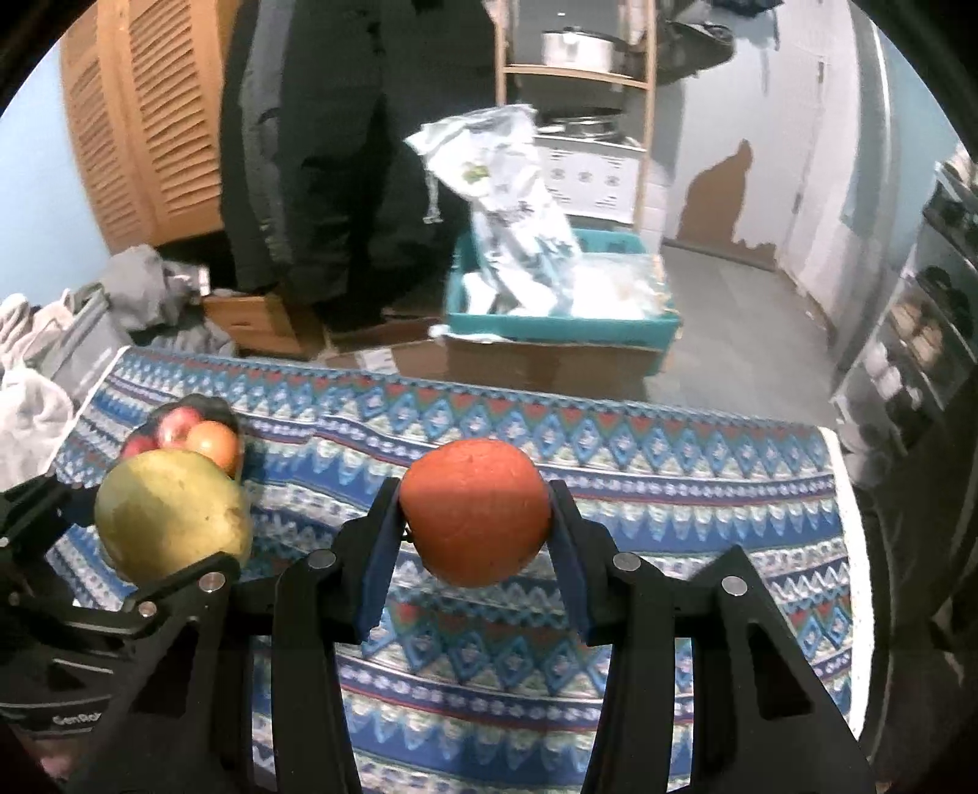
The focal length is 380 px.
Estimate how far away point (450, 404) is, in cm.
37.4
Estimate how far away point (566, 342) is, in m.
0.53
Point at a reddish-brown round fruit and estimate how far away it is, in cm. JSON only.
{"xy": [175, 426], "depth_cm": 31.7}
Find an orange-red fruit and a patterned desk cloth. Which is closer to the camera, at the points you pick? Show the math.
Orange-red fruit: at (474, 500), depth ~ 9.6 cm
Patterned desk cloth: at (474, 690), depth ~ 21.7 cm
Compare the depths: 9.6 < 21.7
Answer: orange-red fruit
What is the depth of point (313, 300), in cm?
61.8
